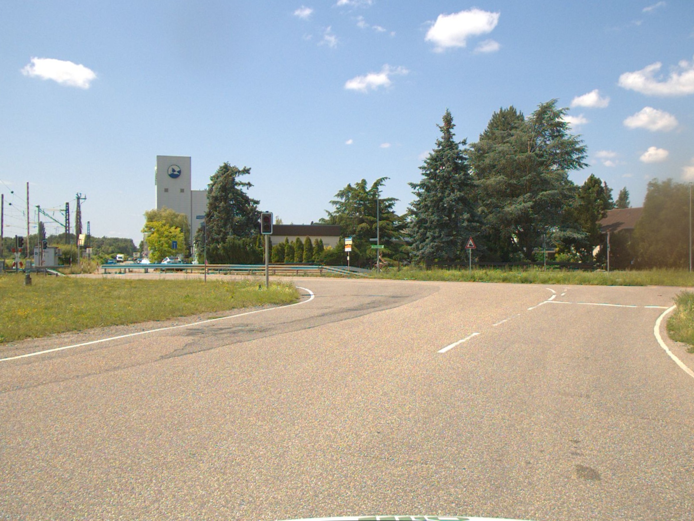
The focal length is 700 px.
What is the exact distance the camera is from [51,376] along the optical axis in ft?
27.3

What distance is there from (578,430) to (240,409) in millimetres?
3153

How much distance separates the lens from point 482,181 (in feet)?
227

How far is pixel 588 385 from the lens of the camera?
8.34 metres

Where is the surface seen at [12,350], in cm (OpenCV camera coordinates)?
(-523, 134, 1120)

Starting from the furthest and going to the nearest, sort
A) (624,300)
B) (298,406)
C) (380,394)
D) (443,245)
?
(443,245) → (624,300) → (380,394) → (298,406)

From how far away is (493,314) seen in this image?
17.4 m

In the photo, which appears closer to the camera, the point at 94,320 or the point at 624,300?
the point at 94,320

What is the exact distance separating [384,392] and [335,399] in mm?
706

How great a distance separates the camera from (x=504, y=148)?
69347mm

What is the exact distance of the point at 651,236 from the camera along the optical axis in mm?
68475

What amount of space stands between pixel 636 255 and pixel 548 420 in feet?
230

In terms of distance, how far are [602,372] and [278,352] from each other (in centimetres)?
467

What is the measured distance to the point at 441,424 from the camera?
6424mm

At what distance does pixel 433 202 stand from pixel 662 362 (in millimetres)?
55261

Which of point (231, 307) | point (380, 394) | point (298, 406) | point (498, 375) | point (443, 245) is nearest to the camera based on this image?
point (298, 406)

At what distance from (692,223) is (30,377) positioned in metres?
68.9

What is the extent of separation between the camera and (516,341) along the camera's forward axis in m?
12.4

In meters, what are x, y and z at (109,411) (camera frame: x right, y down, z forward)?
(-2.23, 1.35, 6.68)

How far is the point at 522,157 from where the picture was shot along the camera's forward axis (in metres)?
68.1

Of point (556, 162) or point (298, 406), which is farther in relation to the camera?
point (556, 162)

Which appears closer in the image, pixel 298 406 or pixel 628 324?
pixel 298 406

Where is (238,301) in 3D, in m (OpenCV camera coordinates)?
(-3.39, 1.20, 22.03)
